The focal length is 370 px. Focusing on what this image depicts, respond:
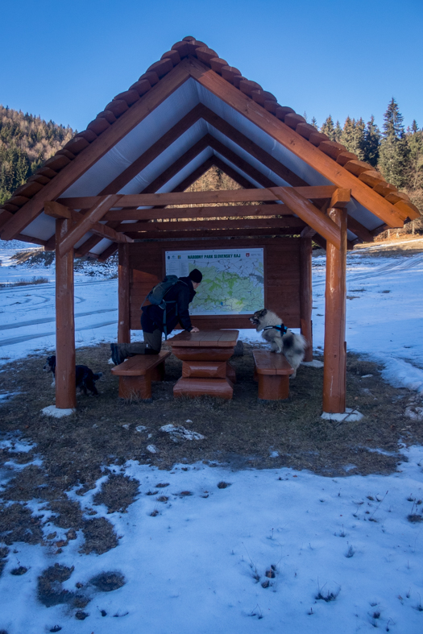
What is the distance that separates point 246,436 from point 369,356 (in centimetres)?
538

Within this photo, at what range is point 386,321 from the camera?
13336 mm

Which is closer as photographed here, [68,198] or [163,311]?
[68,198]

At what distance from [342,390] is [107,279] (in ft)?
98.0

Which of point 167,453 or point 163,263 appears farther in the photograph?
point 163,263

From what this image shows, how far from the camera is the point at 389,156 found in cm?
4834

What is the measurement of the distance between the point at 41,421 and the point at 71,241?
2569 millimetres

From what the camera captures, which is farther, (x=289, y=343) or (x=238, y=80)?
(x=289, y=343)

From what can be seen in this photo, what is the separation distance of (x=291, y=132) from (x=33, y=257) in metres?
45.5

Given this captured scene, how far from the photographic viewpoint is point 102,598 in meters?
2.24

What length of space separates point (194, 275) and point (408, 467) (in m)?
4.42

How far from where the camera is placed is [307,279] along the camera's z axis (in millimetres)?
8344

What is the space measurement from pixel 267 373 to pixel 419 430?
211cm

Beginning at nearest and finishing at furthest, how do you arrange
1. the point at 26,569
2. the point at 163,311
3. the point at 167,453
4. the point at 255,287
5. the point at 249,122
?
the point at 26,569, the point at 167,453, the point at 249,122, the point at 163,311, the point at 255,287

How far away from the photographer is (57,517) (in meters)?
3.07

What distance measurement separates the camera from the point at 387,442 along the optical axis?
172 inches

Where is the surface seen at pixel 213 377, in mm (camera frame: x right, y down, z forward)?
(40, 989, 6078)

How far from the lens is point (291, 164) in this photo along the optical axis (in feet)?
19.1

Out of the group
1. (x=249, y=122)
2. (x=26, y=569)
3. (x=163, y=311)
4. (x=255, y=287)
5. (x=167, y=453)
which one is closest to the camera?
(x=26, y=569)

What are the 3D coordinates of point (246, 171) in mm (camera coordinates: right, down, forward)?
(715, -2940, 7488)

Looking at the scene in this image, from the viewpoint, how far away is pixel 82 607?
2.19 m

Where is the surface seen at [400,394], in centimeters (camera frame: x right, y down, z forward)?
(305, 125, 602)

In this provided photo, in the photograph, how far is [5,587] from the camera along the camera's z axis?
2.34 m
